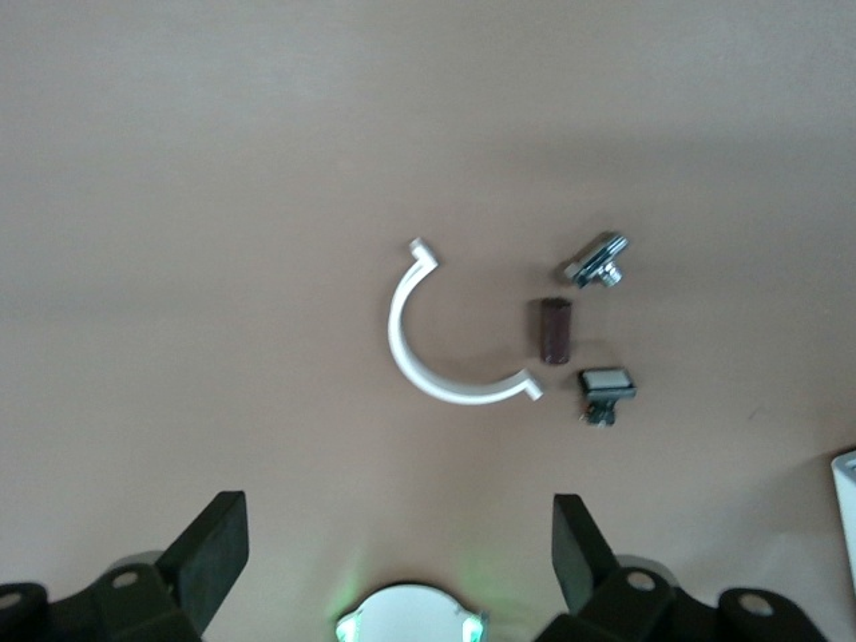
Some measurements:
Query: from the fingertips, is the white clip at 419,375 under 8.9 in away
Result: Nope.
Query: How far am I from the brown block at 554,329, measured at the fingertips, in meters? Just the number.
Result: 0.353
